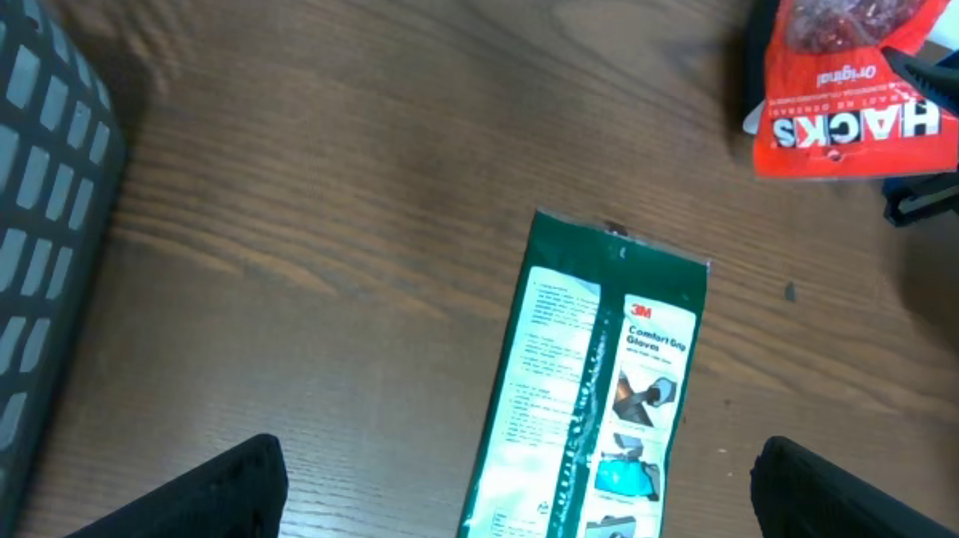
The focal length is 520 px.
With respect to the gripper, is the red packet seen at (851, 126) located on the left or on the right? Should be right.
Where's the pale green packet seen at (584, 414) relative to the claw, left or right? From what I can see, right.
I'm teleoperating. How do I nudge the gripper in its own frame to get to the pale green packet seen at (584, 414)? You'd move 1.8 inches to the right, 6.4 inches down and 8.1 inches forward.
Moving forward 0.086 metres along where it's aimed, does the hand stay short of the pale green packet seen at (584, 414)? yes
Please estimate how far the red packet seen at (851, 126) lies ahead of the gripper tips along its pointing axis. It's 10.2 inches.
